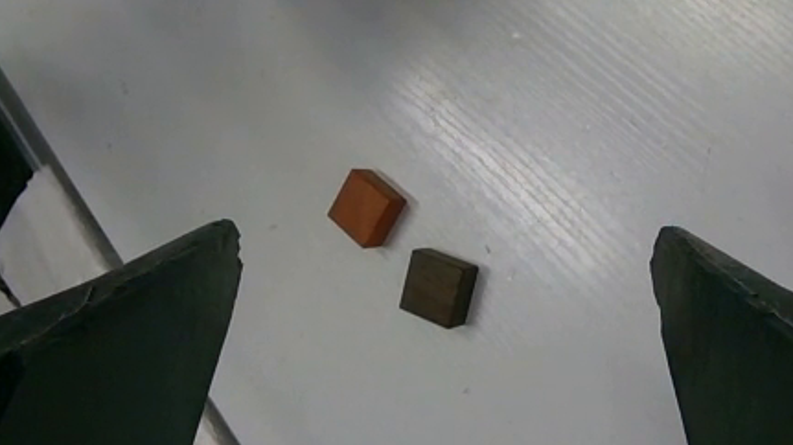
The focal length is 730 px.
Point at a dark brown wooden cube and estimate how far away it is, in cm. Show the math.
Location: (440, 282)
Endpoints: (405, 279), (471, 297)
Apparent span = sqrt((471 - 405)^2 + (297 - 279)^2) = 68 px
Physical span: about 3.3 cm
Distance = focal length * physical span / apparent span = 730 * 3.3 / 68 = 35.4 cm
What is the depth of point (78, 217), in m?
0.496
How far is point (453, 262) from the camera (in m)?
0.337
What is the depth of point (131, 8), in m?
0.482
